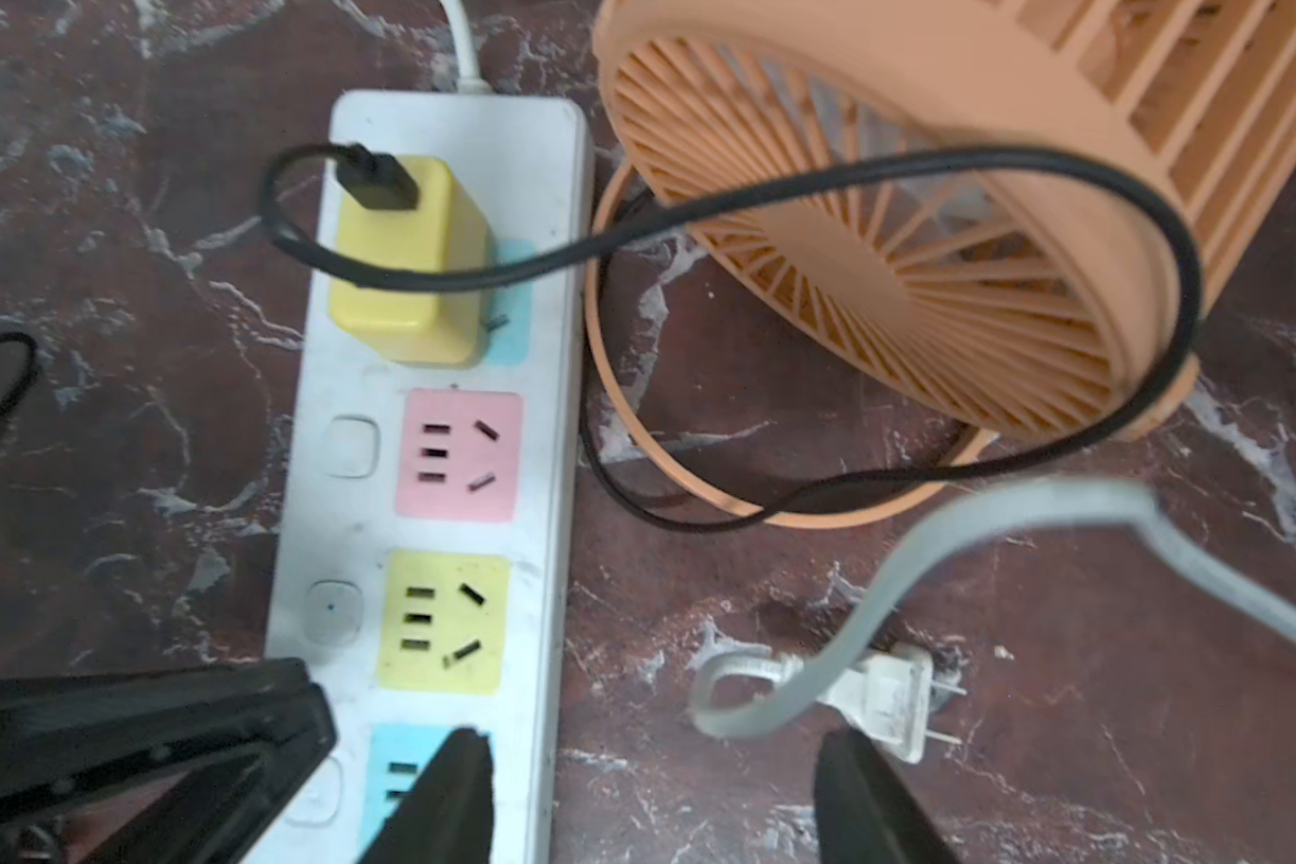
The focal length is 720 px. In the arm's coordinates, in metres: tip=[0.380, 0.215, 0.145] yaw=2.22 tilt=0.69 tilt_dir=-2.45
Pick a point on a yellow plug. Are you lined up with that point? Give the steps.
Yellow plug: pixel (424, 329)
Spot straight below the gripper: (669, 635)
Error right in the picture ≈ -0.056 m
Error up in the picture ≈ 0.070 m
Picture right, in the arm's axes = (cos(yaw), sin(yaw)) = (cos(2.22), sin(2.22)) = (-0.605, 0.797)
Picture up, in the arm's axes = (-sin(yaw), cos(yaw)) = (-0.797, -0.605)
Move = error right × picture right + error up × picture up = -0.056 × (-0.605, 0.797) + 0.070 × (-0.797, -0.605) = (-0.022, -0.087) m
Goal = tip + move = (0.380, 0.215) + (-0.022, -0.087) = (0.358, 0.128) m
Distance to move = √((-0.022)² + (-0.087)²) = 0.090 m
Lined up (within 0.02 m)? 0.090 ≥ 0.02, so no
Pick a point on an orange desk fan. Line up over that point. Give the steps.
Orange desk fan: pixel (883, 2)
Spot straight below the gripper: (669, 635)
Error right in the picture ≈ 0.031 m
Error up in the picture ≈ 0.095 m
Picture right, in the arm's axes = (cos(yaw), sin(yaw)) = (cos(2.22), sin(2.22)) = (-0.605, 0.797)
Picture up, in the arm's axes = (-sin(yaw), cos(yaw)) = (-0.797, -0.605)
Move = error right × picture right + error up × picture up = 0.031 × (-0.605, 0.797) + 0.095 × (-0.797, -0.605) = (-0.094, -0.033) m
Goal = tip + move = (0.380, 0.215) + (-0.094, -0.033) = (0.286, 0.182) m
Distance to move = √((-0.094)² + (-0.033)²) = 0.100 m
Already lined up (within 0.02 m)? 0.100 ≥ 0.02, so no
